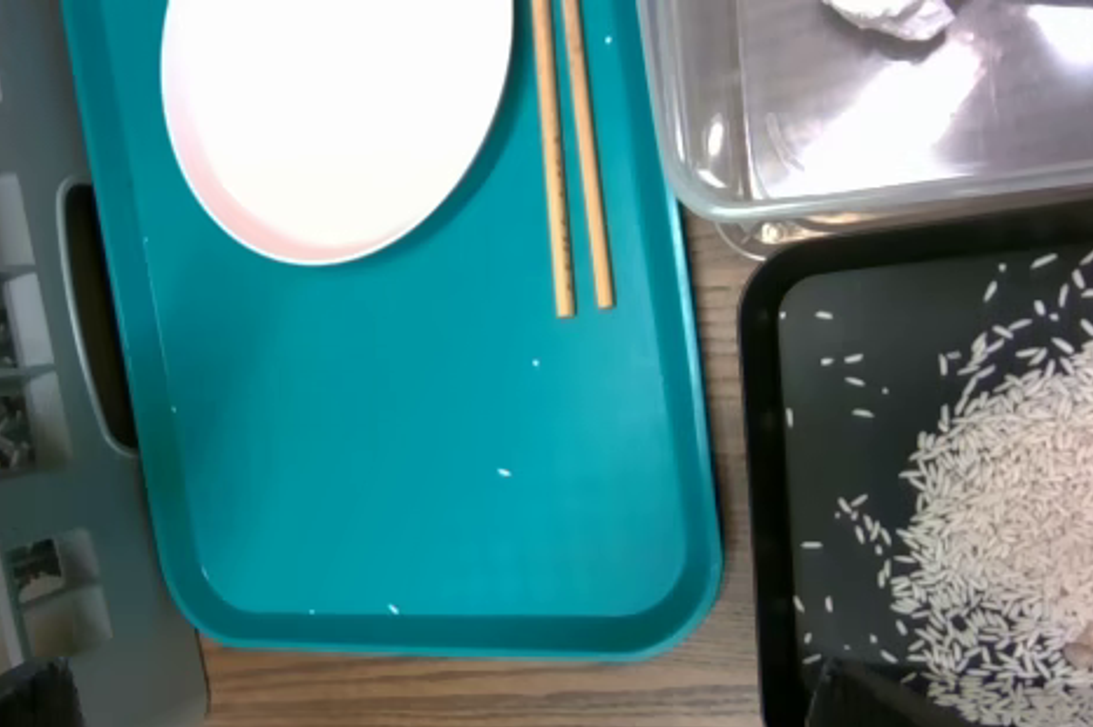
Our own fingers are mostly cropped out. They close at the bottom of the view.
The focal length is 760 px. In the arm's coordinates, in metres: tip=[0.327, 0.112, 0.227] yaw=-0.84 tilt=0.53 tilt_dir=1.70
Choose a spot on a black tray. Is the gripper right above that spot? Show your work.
Black tray: at (899, 291)
Where the gripper would land: (693, 438)
Gap right in the image ≈ 0.066 m
Gap up in the image ≈ 0.055 m
Image right, in the arm's axes = (cos(yaw), sin(yaw)) = (cos(-0.84), sin(-0.84)) = (0.667, -0.745)
Image up, in the arm's axes = (-sin(yaw), cos(yaw)) = (0.745, 0.667)
Move = gap right × image right + gap up × image up = 0.066 × (0.667, -0.745) + 0.055 × (0.745, 0.667) = (0.085, -0.012) m
Goal = tip + move = (0.327, 0.112) + (0.085, -0.012) = (0.412, 0.100) m
Distance to move = √(0.085² + (-0.012)²) = 0.086 m
Lined up (within 0.02 m)? 0.086 ≥ 0.02, so no
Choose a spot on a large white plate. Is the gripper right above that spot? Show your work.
Large white plate: at (331, 94)
Where the gripper would land: (693, 438)
Gap right in the image ≈ -0.170 m
Gap up in the image ≈ 0.148 m
Image right, in the arm's axes = (cos(yaw), sin(yaw)) = (cos(-0.84), sin(-0.84)) = (0.667, -0.745)
Image up, in the arm's axes = (-sin(yaw), cos(yaw)) = (0.745, 0.667)
Move = gap right × image right + gap up × image up = -0.170 × (0.667, -0.745) + 0.148 × (0.745, 0.667) = (-0.003, 0.225) m
Goal = tip + move = (0.327, 0.112) + (-0.003, 0.225) = (0.324, 0.337) m
Distance to move = √((-0.003)² + 0.225²) = 0.225 m
Lined up (within 0.02 m)? 0.225 ≥ 0.02, so no
